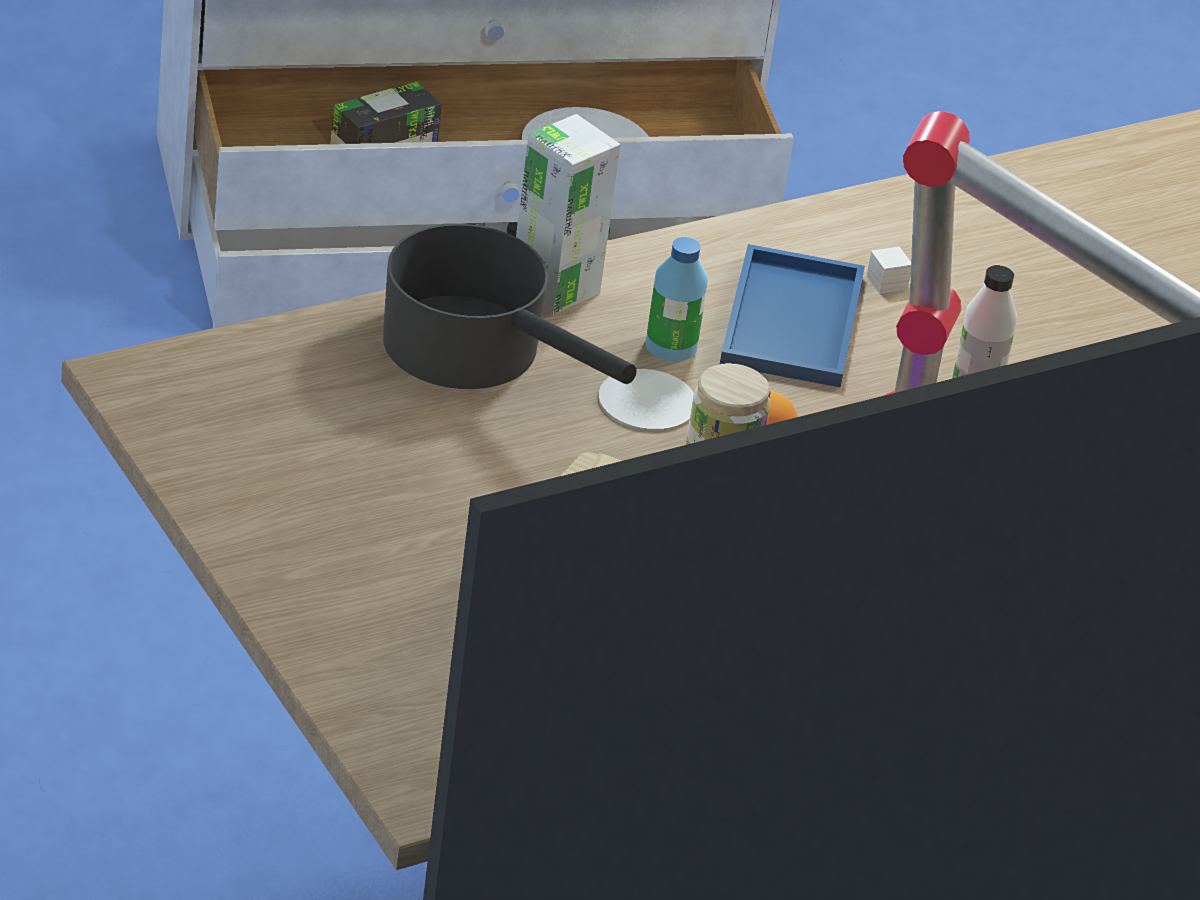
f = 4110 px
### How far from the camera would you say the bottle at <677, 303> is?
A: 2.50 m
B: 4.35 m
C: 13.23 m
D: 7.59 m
B: 4.35 m

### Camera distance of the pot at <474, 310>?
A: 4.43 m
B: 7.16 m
A: 4.43 m

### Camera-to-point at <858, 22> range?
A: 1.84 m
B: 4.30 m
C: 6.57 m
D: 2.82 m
C: 6.57 m

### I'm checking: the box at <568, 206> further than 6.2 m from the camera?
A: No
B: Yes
A: No

